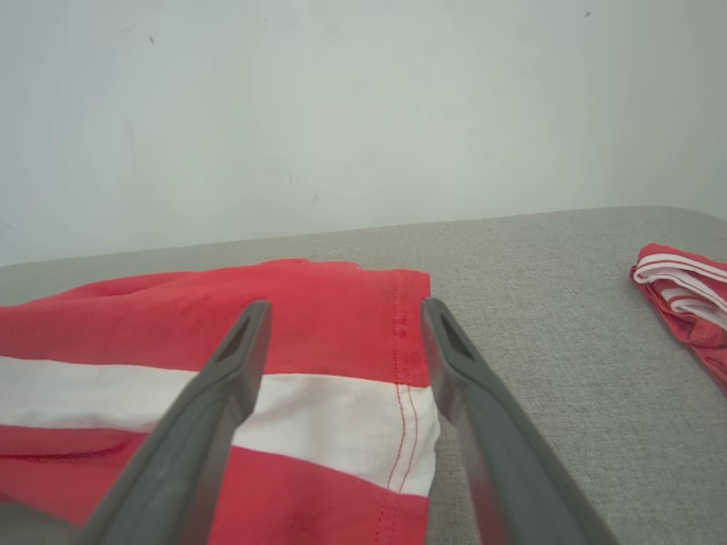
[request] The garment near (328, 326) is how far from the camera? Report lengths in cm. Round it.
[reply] 19 centimetres
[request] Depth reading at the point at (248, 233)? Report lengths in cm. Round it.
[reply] 64 centimetres
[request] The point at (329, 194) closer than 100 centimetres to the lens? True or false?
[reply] True
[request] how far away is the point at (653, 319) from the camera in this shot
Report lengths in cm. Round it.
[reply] 24 centimetres
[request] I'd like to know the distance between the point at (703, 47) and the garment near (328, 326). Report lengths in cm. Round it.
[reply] 65 centimetres
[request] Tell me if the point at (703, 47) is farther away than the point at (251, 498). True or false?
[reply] True
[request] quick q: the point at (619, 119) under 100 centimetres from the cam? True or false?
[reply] True
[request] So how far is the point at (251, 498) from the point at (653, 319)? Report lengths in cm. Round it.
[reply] 26 centimetres
